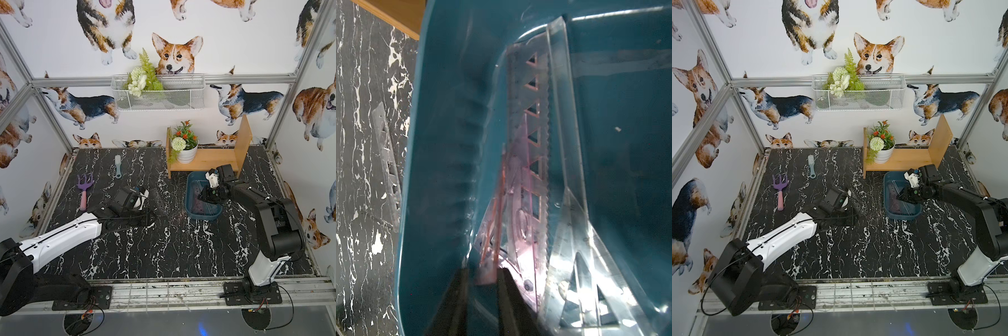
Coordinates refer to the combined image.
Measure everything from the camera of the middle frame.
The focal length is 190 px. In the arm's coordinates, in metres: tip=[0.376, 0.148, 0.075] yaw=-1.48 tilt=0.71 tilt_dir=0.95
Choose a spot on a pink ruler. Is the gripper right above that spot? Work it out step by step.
Pink ruler: pixel (495, 233)
Where the gripper would land: (524, 241)
Offset right in the image ≈ -0.025 m
Offset up in the image ≈ 0.001 m
Image right, in the arm's axes = (cos(yaw), sin(yaw)) = (cos(-1.48), sin(-1.48)) = (0.091, -0.996)
Image up, in the arm's axes = (-sin(yaw), cos(yaw)) = (0.996, 0.091)
Move = offset right × image right + offset up × image up = -0.025 × (0.091, -0.996) + 0.001 × (0.996, 0.091) = (-0.001, 0.025) m
Goal = tip + move = (0.376, 0.148) + (-0.001, 0.025) = (0.375, 0.173) m
Distance to move = √((-0.001)² + 0.025²) = 0.025 m
Lined up (within 0.02 m)? 0.025 ≥ 0.02, so no
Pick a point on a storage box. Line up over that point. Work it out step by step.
Storage box: pixel (442, 116)
Where the gripper would land: (524, 241)
Offset right in the image ≈ -0.040 m
Offset up in the image ≈ 0.083 m
Image right, in the arm's axes = (cos(yaw), sin(yaw)) = (cos(-1.48), sin(-1.48)) = (0.091, -0.996)
Image up, in the arm's axes = (-sin(yaw), cos(yaw)) = (0.996, 0.091)
Move = offset right × image right + offset up × image up = -0.040 × (0.091, -0.996) + 0.083 × (0.996, 0.091) = (0.079, 0.047) m
Goal = tip + move = (0.376, 0.148) + (0.079, 0.047) = (0.455, 0.195) m
Distance to move = √(0.079² + 0.047²) = 0.092 m
Already lined up (within 0.02 m)? 0.092 ≥ 0.02, so no
